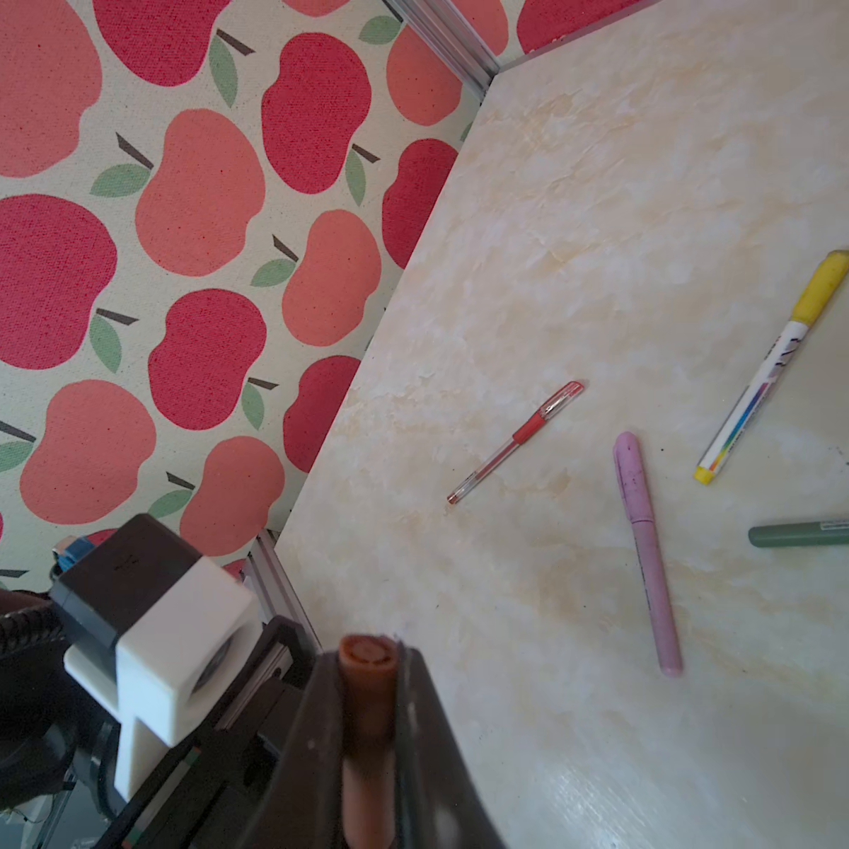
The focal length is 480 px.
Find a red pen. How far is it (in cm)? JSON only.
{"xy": [574, 387], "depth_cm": 37.8}
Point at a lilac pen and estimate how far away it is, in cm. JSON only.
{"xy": [626, 446], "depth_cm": 32.2}
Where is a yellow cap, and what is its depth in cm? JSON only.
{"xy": [829, 275], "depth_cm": 26.7}
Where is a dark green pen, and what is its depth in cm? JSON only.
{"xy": [829, 532], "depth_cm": 23.2}
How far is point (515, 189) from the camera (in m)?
0.537
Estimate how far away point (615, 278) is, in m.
0.391
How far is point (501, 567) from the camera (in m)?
0.381
